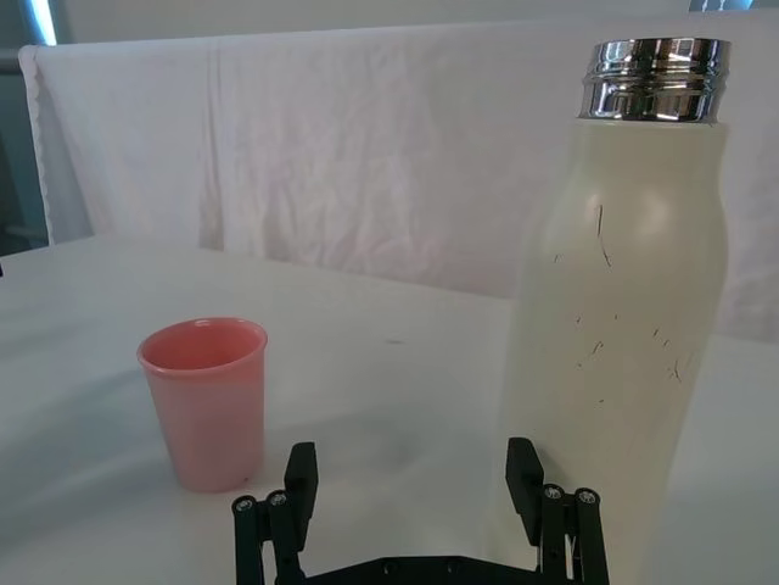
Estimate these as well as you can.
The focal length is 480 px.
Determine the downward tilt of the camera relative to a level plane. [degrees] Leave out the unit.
20
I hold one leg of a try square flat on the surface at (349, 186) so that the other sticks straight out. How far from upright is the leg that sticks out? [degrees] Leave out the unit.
89
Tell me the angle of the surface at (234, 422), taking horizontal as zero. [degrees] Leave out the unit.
83
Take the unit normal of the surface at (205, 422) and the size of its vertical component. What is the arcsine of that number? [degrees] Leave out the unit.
6
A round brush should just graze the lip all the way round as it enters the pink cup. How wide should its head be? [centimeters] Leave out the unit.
6.1
